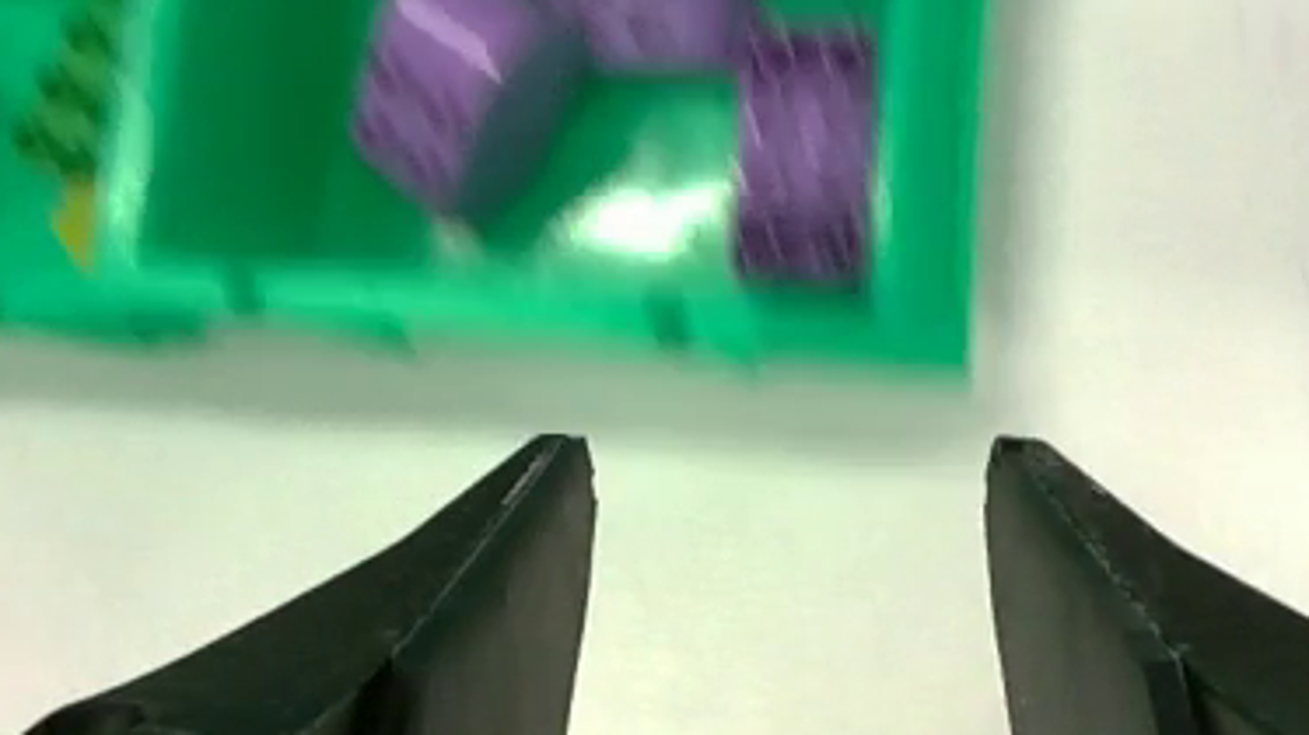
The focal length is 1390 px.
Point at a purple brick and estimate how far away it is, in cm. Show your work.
Pixel: (470, 71)
Edges: (377, 25), (545, 151)
Size in pixels = sqrt((545 - 377)^2 + (151 - 25)^2) = 210 px
Real size ≈ 5.0 cm
Depth = focal length * real size / size in pixels = 1390 * 5.0 / 210 = 33.1 cm
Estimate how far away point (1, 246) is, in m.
0.387
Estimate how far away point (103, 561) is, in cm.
36.7
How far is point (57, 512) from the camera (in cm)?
37.2
